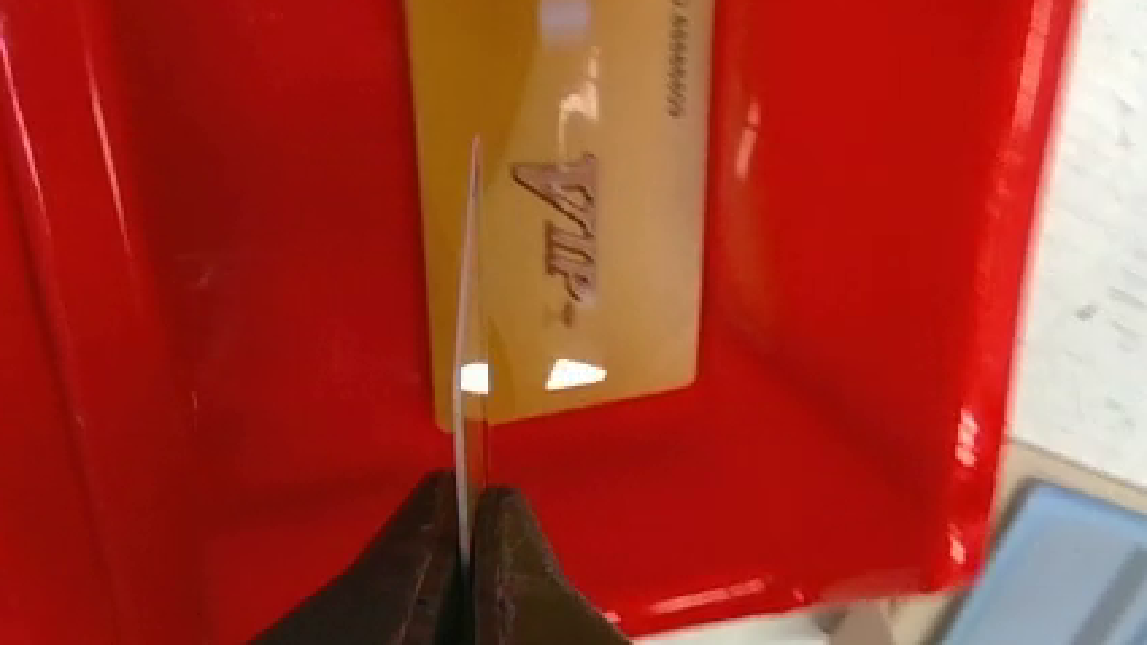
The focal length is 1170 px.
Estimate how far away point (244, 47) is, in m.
0.183
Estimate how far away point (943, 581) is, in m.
0.175
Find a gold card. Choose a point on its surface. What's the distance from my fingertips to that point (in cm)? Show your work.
Where the fingertips would meet: at (474, 506), depth ≈ 14.9 cm
Gold card: at (557, 33), depth ≈ 19.6 cm
Ahead = object depth - fingertip depth = 19.6 - 14.9 = 4.7 cm
Right of the fingertips ≈ 1.2 cm
Down from the fingertips ≈ -7.4 cm
Total distance = sqrt(ahead^2 + right^2 + down^2) = sqrt(4.7^2 + 1.2^2 + (-7.4)^2) = 8.8 cm
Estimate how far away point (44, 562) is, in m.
0.127
